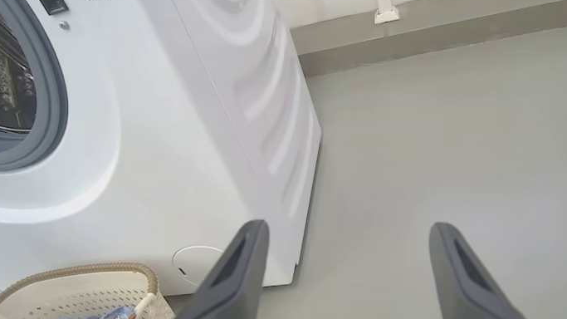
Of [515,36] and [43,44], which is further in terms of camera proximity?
[515,36]

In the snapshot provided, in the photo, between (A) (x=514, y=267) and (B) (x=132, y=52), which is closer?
(B) (x=132, y=52)

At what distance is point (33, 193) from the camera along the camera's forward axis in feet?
1.911

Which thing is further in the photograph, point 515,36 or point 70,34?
point 515,36

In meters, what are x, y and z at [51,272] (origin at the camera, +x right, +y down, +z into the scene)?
(-0.328, 0.161, 0.625)

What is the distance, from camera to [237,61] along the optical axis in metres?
0.540

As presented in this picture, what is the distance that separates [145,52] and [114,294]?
0.385m

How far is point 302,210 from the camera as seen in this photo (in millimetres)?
705

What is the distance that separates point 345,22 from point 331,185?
0.672 metres

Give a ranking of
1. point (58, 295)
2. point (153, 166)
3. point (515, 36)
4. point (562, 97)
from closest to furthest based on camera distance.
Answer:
1. point (153, 166)
2. point (58, 295)
3. point (562, 97)
4. point (515, 36)

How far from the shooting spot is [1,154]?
54.7cm

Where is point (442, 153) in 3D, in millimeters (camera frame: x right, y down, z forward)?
(295, -12, 743)

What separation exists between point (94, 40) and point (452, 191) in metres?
0.543

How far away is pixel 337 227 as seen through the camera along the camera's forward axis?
0.689 metres

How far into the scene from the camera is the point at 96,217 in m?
0.567

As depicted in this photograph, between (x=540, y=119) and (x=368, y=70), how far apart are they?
0.498m

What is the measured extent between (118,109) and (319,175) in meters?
0.447

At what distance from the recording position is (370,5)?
123.8 centimetres

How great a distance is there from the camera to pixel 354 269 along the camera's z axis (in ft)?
1.987

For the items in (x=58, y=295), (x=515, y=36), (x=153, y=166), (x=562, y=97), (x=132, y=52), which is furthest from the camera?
(x=515, y=36)

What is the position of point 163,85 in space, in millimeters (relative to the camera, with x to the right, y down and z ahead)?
(-115, -71, 420)

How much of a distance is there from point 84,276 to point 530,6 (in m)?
1.101

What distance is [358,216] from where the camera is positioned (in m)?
0.691
